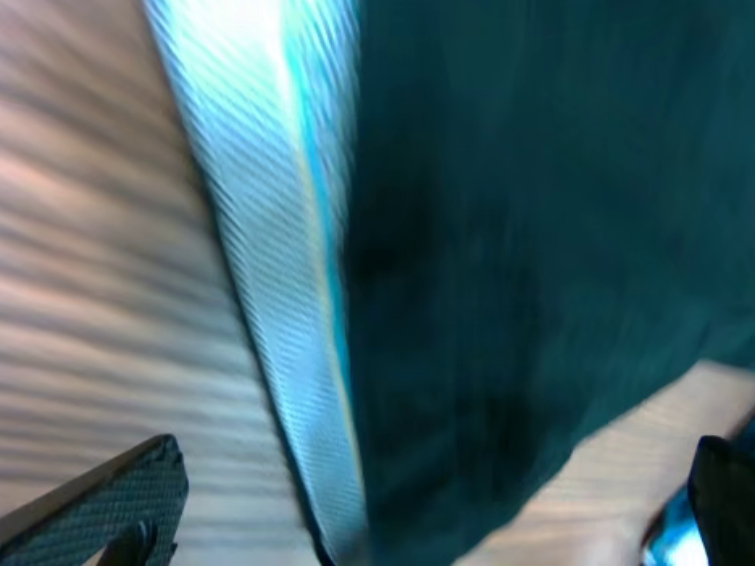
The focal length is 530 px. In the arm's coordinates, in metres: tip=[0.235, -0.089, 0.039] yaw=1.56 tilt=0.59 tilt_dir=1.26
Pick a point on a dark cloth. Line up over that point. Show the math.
Dark cloth: pixel (654, 181)
Spot straight below the gripper: (320, 301)
Gap right in the picture ≈ 0.132 m
Gap up in the picture ≈ 0.000 m
Picture right, in the arm's axes = (cos(yaw), sin(yaw)) = (cos(1.56), sin(1.56)) = (0.011, 1.000)
Picture up, in the arm's axes = (-sin(yaw), cos(yaw)) = (-1.000, 0.011)
Move = gap right × picture right + gap up × picture up = 0.132 × (0.011, 1.000) + 0.000 × (-1.000, 0.011) = (0.001, 0.132) m
New position = tip + move = (0.235, -0.089) + (0.001, 0.132) = (0.236, 0.043) m
Distance to move = √(0.001² + 0.132²) = 0.132 m
Lined up before moving (within 0.02 m)? 0.132 ≥ 0.02, so no
